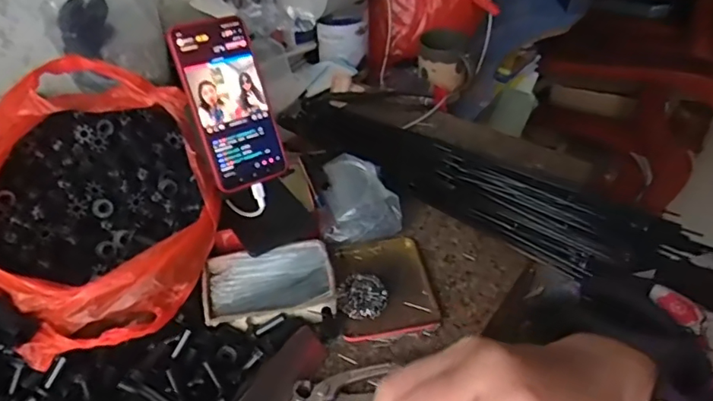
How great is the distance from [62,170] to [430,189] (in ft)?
1.33

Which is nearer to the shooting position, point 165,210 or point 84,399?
point 84,399

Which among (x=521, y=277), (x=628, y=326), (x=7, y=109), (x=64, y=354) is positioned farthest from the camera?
(x=521, y=277)

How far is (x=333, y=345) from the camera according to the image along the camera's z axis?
1.686ft

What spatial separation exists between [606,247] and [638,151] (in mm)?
1027

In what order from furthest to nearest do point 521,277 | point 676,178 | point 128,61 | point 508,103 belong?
point 676,178 > point 508,103 > point 128,61 > point 521,277

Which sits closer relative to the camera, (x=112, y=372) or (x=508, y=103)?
(x=112, y=372)

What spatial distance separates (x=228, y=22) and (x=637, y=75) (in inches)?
44.22

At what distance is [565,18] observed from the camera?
4.166 ft

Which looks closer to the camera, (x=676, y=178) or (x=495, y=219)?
(x=495, y=219)

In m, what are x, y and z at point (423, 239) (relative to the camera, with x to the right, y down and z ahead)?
(0.077, 0.045, 0.613)

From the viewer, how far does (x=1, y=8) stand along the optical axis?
0.66m

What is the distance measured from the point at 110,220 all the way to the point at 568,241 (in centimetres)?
48.0

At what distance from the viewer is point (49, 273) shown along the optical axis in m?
0.47

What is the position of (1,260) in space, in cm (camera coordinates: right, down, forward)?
(-30.9, 5.3, 46.1)

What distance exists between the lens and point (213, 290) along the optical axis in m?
0.54

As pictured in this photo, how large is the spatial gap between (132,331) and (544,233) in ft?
1.41

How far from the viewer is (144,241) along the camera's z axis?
1.642ft

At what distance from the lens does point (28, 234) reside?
49.0 cm

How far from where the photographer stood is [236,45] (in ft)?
1.71

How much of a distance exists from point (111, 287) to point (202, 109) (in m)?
0.18

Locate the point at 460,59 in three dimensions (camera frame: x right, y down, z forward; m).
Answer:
(0.169, -0.229, 0.859)

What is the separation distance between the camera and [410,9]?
3.138ft
